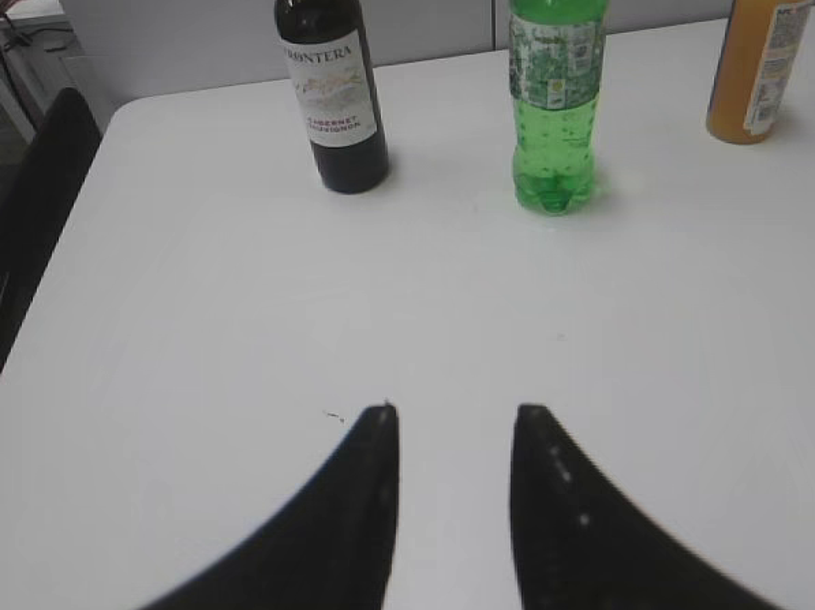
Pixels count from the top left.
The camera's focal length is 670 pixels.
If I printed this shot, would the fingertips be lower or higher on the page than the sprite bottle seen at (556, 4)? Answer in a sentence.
In the shot, the fingertips appear lower than the sprite bottle seen at (556, 4).
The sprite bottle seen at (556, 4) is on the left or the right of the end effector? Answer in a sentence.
To center on the sprite bottle seen at (556, 4), the arm must translate right.
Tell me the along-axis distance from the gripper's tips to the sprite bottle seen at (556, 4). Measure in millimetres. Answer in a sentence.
Projected onto the approach axis, the distance from the fingertips to the sprite bottle seen at (556, 4) comes to 337 millimetres.
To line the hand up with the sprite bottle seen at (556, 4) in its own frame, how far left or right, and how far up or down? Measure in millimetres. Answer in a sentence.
In the gripper's frame, pointing the fingers straight at the sprite bottle seen at (556, 4) calls for a shift of 65 millimetres right and 85 millimetres up.
